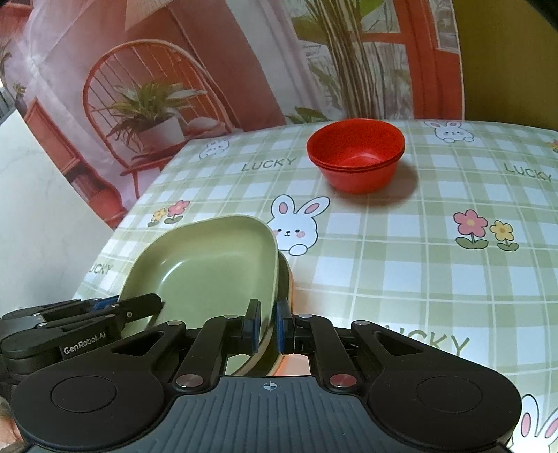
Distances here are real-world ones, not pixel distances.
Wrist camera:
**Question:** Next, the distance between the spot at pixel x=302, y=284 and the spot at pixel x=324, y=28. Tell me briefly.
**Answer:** About 44.2 centimetres apart.

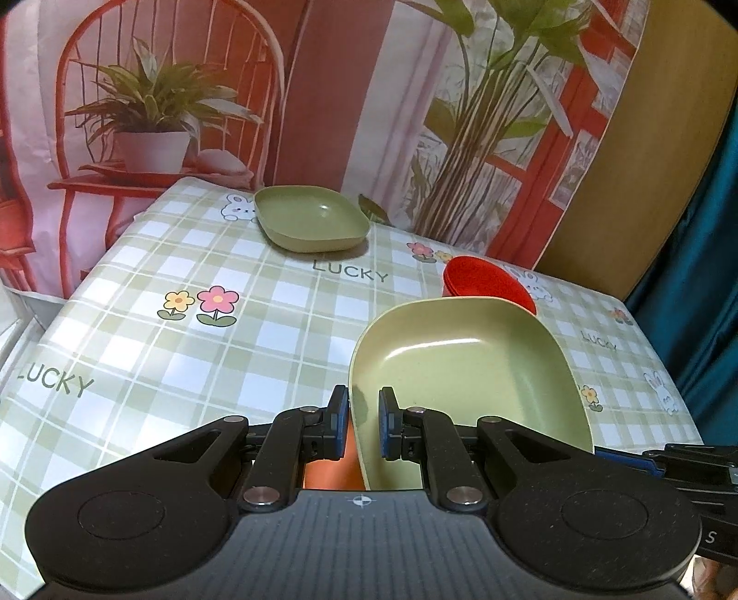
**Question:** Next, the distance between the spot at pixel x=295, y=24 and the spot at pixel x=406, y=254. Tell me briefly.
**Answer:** About 37.3 centimetres apart.

